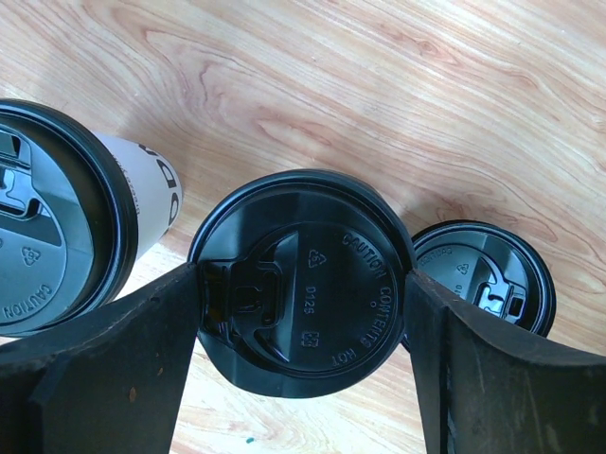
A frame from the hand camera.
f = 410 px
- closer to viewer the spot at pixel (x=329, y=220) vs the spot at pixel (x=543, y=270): The spot at pixel (x=329, y=220).
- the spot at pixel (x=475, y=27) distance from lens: 0.237 m.
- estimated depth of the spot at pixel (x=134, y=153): 0.200 m.
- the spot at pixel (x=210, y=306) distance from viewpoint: 0.146 m.
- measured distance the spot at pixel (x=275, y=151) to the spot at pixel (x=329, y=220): 0.125 m.
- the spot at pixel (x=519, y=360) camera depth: 0.062 m.
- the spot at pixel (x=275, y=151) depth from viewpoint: 0.253 m.
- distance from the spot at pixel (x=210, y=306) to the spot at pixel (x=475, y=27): 0.220 m.
